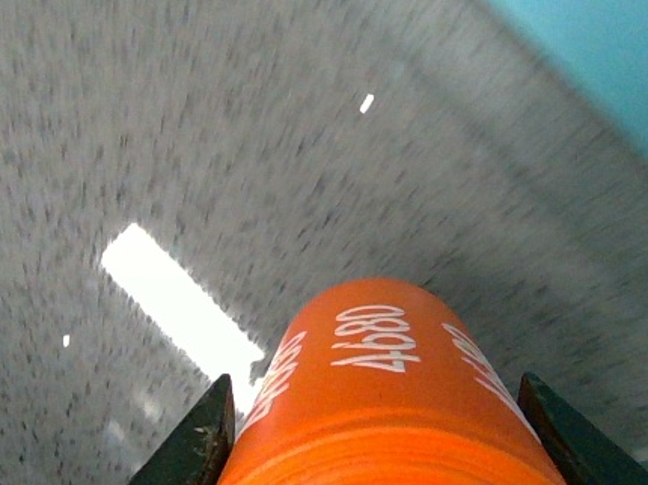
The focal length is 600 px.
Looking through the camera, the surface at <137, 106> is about 20.6 cm away.
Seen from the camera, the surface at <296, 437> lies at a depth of 6.4 cm.
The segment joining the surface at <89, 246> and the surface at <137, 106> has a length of 5.1 cm.
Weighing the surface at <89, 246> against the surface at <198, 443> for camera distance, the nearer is the surface at <198, 443>.
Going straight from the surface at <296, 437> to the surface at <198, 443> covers 2.2 cm.
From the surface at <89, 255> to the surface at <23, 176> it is 3.7 cm.
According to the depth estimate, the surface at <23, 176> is 20.8 cm from the camera.
